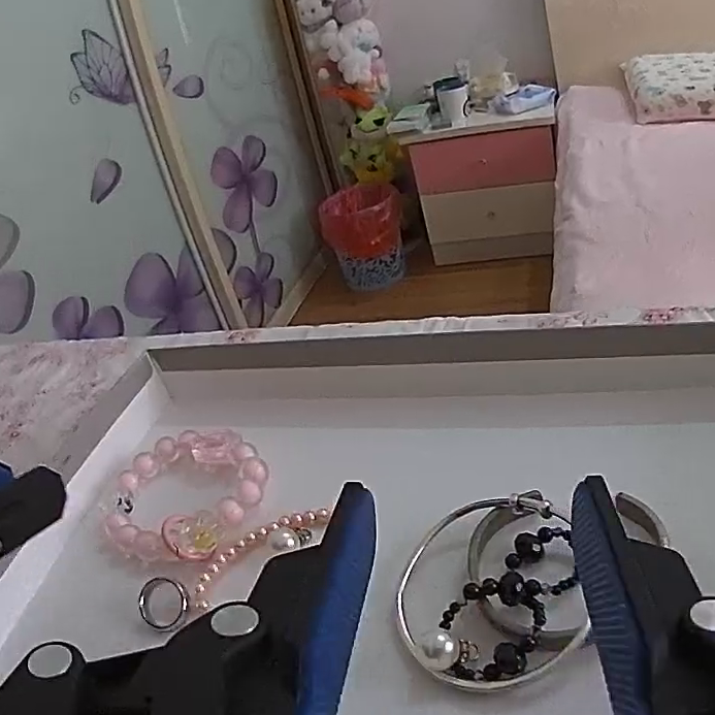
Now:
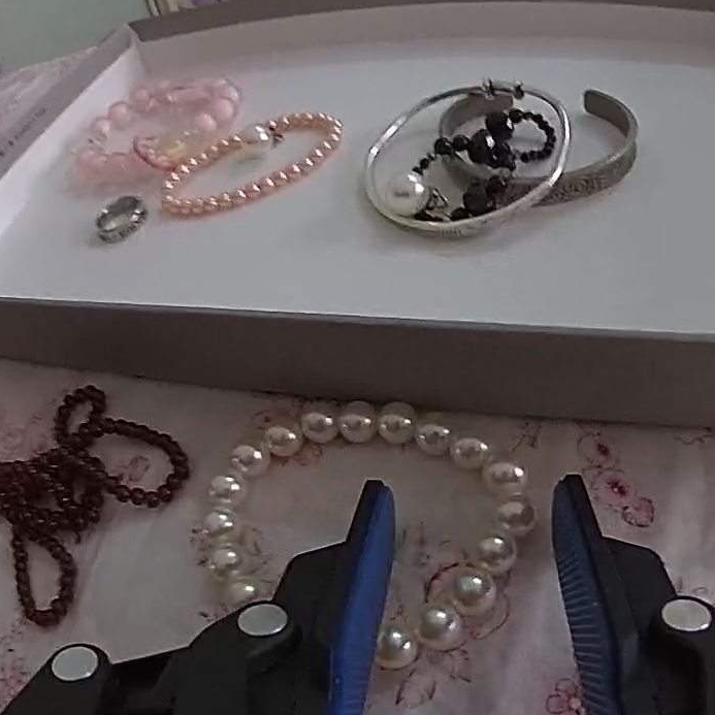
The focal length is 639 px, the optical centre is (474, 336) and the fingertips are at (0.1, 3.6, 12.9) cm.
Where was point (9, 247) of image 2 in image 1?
[47, 601]
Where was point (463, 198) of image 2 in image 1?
[494, 654]
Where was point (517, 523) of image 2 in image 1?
out of view
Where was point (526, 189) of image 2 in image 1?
[556, 648]
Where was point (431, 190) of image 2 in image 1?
[461, 644]
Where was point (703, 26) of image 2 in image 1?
out of view
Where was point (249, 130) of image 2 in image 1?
[275, 525]
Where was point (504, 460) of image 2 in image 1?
out of view
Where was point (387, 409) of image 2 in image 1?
out of view
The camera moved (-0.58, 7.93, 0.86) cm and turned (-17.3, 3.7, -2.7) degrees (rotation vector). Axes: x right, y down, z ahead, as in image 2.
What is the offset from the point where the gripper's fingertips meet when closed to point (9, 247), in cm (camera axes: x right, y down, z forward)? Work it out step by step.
Same point in image 1: (47, 601)
Lens distortion: too large to triangulate
Depth ≈ 21.7 cm
Right of the camera ≈ -19.8 cm
Down from the camera ≈ -3.8 cm
Offset = (right, down, depth) - fingertips = (-19.8, -3.8, 21.7) - (0.1, 3.6, 12.9) = (-19.9, -7.4, 8.8) cm
Would closing now pinch that exact spot? no
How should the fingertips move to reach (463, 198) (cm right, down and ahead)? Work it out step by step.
Same point in image 1: (494, 654)
Lens distortion: too large to triangulate
Depth ≈ 18.2 cm
Right of the camera = (x - centre x) · depth / focal length = (463 - 474) · 18.2 / 639 = -0.3 cm
Down from the camera = (y - centre y) · depth / focal length = (198 - 336) · 18.2 / 639 = -3.9 cm
Offset = (right, down, depth) - fingertips = (-0.3, -3.9, 18.2) - (0.1, 3.6, 12.9) = (-0.4, -7.5, 5.3) cm
Would closing now pinch that exact spot? no
